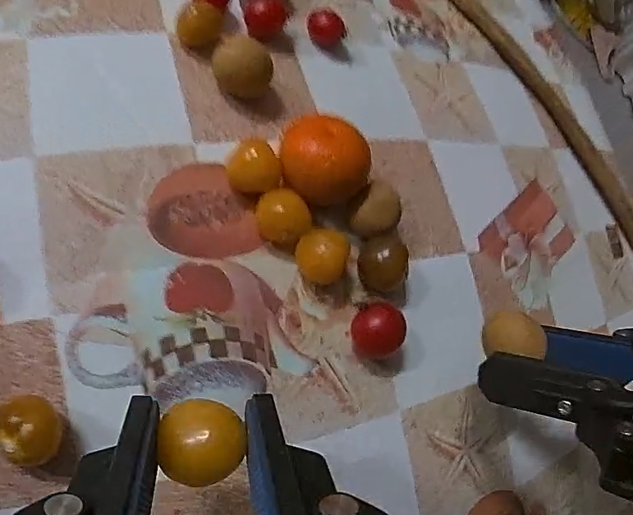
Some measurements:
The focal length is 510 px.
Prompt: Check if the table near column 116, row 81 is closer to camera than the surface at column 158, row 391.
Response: no

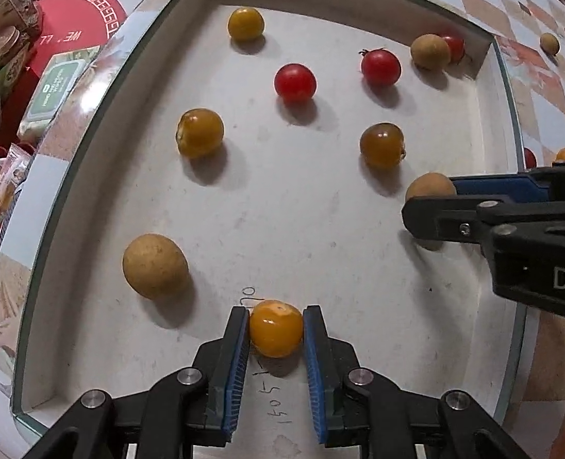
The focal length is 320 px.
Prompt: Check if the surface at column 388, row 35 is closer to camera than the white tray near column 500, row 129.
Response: no

